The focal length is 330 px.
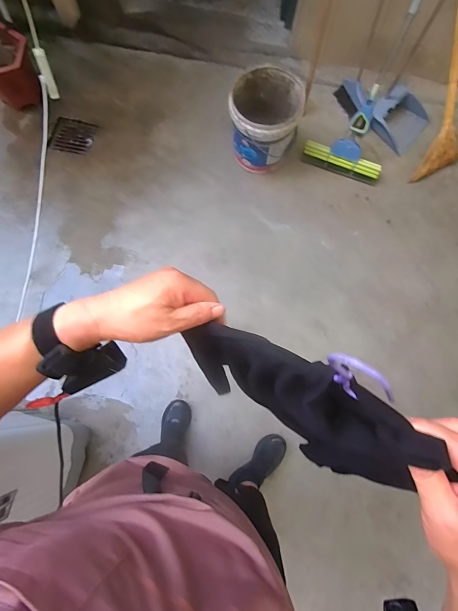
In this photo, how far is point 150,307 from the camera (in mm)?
315

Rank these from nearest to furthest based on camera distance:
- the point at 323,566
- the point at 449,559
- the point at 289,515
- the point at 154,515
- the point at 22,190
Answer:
1. the point at 449,559
2. the point at 154,515
3. the point at 323,566
4. the point at 289,515
5. the point at 22,190

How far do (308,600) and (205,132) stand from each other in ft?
6.738

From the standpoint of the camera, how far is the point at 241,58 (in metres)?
1.591

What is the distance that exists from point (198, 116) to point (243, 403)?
1362 mm

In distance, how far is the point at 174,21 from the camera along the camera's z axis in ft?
5.452

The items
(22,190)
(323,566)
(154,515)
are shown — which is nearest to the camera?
(154,515)

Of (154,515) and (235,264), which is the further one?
(235,264)

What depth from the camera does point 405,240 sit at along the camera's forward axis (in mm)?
1416

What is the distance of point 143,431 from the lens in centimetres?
131.9

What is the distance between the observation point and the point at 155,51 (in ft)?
5.560

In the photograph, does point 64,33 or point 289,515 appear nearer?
point 289,515

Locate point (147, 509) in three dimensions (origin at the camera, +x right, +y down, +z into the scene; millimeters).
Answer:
(-87, 217, 350)

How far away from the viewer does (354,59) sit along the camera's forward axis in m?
1.397

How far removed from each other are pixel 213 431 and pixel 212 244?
0.826 m

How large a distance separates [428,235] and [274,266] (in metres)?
0.660

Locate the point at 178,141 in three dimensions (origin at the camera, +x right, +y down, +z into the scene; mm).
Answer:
(-250, -809, 1623)

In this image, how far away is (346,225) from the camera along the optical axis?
1505 millimetres

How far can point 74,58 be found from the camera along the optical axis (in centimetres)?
166.7

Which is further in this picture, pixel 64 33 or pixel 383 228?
pixel 64 33

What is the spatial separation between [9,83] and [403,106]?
1.816 metres

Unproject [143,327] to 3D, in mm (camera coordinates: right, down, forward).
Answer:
(-83, 21, 317)

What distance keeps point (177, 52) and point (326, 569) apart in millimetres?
2501
